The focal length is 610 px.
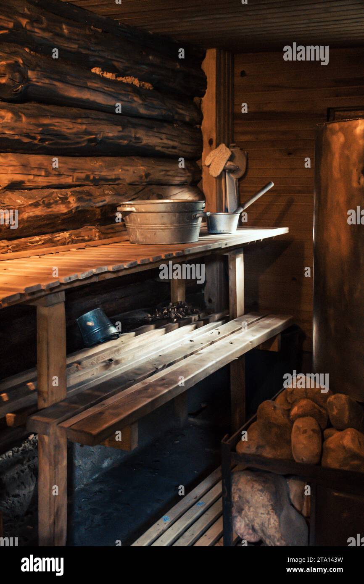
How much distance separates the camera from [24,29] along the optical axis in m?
3.77

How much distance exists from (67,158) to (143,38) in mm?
1379

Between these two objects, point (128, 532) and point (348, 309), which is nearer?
point (348, 309)

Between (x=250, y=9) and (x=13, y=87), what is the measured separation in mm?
1867

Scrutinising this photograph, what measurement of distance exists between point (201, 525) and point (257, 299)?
9.75 ft

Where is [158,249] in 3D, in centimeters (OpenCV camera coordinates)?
(-16, -28, 409)

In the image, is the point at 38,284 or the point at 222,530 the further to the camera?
the point at 222,530

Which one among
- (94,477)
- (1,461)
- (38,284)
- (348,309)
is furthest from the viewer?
(94,477)

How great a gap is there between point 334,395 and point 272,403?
0.37 meters

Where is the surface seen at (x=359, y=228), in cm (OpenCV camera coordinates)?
(97, -35, 336)

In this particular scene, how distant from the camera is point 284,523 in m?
3.39

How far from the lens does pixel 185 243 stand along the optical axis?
14.6 feet

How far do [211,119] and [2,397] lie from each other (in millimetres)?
3613

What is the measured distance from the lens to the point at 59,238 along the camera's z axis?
14.3 ft

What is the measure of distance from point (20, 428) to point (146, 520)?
51.8 inches

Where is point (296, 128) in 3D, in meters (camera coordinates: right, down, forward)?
(1.13, -1.61, 6.04)

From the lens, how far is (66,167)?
4289 millimetres

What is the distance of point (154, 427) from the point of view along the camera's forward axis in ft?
18.6

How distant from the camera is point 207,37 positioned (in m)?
5.39

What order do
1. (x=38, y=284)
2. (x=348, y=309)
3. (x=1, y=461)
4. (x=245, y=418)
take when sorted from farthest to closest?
(x=245, y=418)
(x=1, y=461)
(x=348, y=309)
(x=38, y=284)

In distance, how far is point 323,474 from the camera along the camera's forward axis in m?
3.18

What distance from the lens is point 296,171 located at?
6.11 metres
